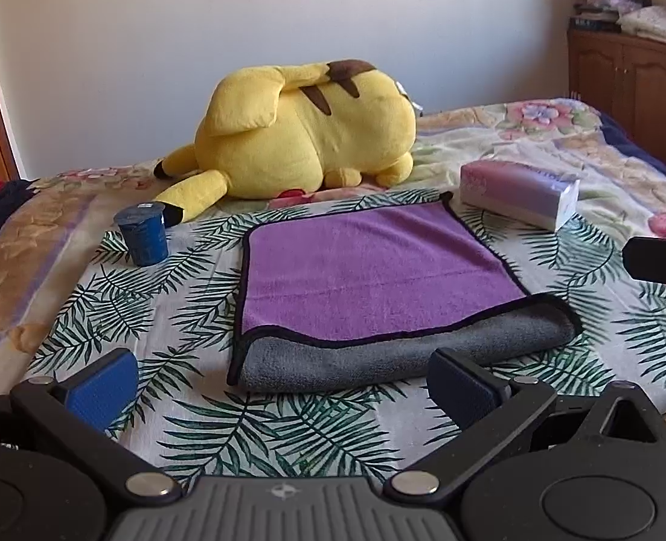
The spot at pixel (534, 421) appears at a camera distance of 8.2 centimeters.
Relative to the camera, the spot at pixel (366, 508) sits at a depth of 5.8 centimeters.
Checking the spot at pixel (162, 393) against the spot at pixel (447, 322), the one with less depth is the spot at pixel (162, 393).
Of the spot at pixel (623, 131) and the spot at pixel (11, 38), nearest the camera position is the spot at pixel (623, 131).
The depth of the spot at pixel (341, 488) is 6.2 centimeters.
From the spot at pixel (447, 322) to the spot at pixel (11, 38) it is 195.5 centimeters.
Measured in 3D, the distance from the spot at pixel (366, 508) to the spot at pixel (162, 393) is 31.5 centimeters.
